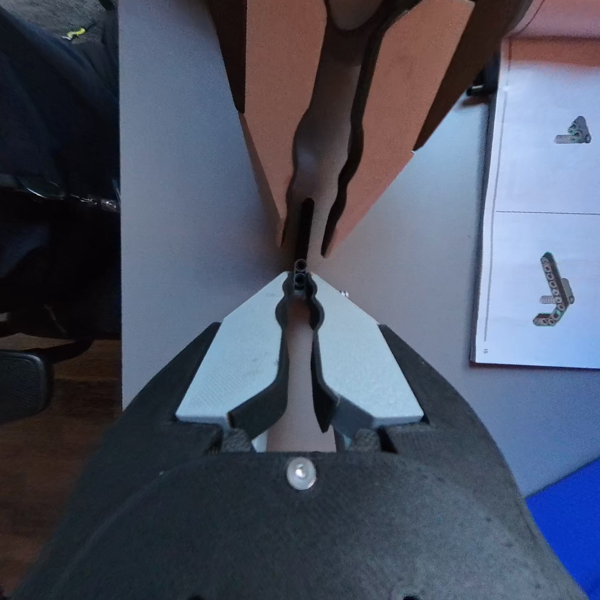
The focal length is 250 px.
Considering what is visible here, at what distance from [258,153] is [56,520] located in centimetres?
160.3

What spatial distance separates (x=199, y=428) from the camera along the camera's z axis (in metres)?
0.061

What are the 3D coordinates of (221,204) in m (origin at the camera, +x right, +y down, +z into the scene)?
(-0.052, -0.063, 0.167)

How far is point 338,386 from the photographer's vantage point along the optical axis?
0.072 meters

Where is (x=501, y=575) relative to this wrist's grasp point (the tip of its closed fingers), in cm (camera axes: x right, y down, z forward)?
(3.1, 5.6, -11.4)

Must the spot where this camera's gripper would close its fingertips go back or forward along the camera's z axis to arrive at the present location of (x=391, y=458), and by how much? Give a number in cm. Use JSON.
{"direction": "back", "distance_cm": 10.1}

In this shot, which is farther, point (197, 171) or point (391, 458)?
point (197, 171)

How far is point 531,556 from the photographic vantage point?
43 millimetres

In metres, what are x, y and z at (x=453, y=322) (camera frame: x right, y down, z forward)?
(0.100, 0.015, 0.164)

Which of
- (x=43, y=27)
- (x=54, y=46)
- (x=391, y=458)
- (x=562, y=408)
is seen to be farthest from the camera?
(x=43, y=27)

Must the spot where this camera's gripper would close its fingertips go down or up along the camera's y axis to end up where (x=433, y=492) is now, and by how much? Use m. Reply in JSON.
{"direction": "down", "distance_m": 0.050}

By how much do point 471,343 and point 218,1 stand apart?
201 millimetres

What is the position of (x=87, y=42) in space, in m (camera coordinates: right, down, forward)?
(-0.246, -0.298, 0.291)

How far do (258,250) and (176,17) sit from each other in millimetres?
159

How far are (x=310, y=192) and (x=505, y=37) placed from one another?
145mm

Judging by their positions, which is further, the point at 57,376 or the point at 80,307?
the point at 57,376

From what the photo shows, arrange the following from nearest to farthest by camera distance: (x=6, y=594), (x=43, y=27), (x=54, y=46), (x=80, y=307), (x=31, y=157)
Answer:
1. (x=31, y=157)
2. (x=54, y=46)
3. (x=80, y=307)
4. (x=43, y=27)
5. (x=6, y=594)

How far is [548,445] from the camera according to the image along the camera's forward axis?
0.165 metres

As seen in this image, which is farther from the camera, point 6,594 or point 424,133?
point 6,594

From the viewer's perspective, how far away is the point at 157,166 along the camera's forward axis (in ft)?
0.551

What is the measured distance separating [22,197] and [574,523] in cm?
44.4

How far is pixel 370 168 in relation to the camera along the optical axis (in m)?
0.105

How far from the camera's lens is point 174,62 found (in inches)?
6.46

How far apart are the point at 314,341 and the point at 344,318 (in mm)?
17

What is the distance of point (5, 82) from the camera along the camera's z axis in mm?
190

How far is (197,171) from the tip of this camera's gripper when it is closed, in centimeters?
9.9

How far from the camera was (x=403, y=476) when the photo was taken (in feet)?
0.162
